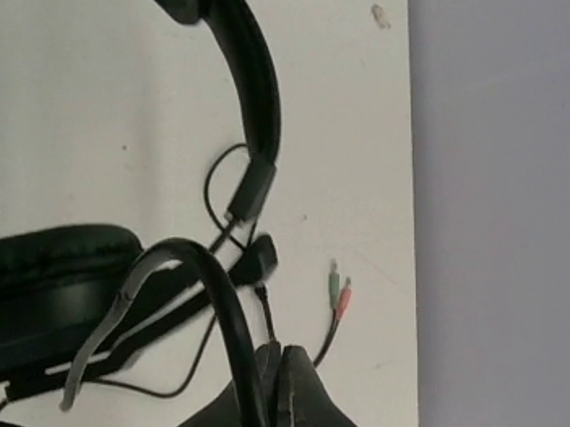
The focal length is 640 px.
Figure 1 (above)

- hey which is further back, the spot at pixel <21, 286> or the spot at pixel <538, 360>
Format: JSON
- {"estimate": "spot at pixel <538, 360>"}
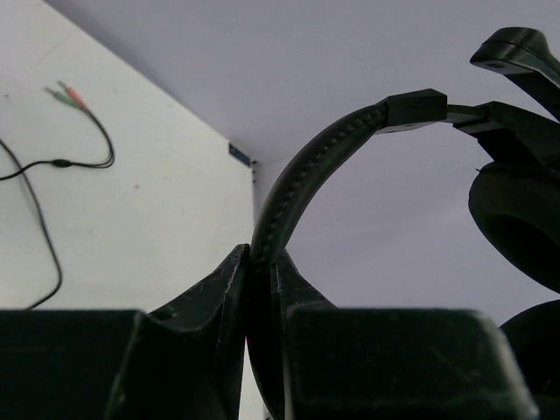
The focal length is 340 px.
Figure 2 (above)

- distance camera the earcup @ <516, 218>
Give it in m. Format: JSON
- {"estimate_m": 0.141}
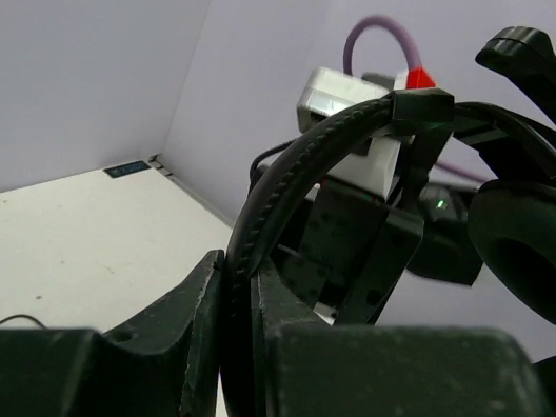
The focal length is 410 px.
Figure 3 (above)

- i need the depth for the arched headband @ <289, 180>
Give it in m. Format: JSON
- {"estimate_m": 0.125}
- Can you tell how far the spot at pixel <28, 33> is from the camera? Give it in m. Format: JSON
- {"estimate_m": 0.550}
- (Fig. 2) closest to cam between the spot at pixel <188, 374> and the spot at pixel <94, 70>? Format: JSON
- {"estimate": "spot at pixel <188, 374>"}
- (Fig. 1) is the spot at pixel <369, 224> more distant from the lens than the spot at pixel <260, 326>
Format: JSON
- {"estimate": true}
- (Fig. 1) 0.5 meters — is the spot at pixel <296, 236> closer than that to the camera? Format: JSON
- {"estimate": false}
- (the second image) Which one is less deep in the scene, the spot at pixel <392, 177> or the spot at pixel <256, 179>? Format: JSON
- {"estimate": "spot at pixel <392, 177>"}
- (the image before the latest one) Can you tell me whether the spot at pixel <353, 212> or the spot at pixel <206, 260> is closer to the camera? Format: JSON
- {"estimate": "spot at pixel <206, 260>"}
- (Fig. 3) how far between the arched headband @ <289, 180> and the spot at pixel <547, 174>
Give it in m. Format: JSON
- {"estimate_m": 0.096}
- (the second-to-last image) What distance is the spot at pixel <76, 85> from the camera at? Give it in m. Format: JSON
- {"estimate_m": 0.495}
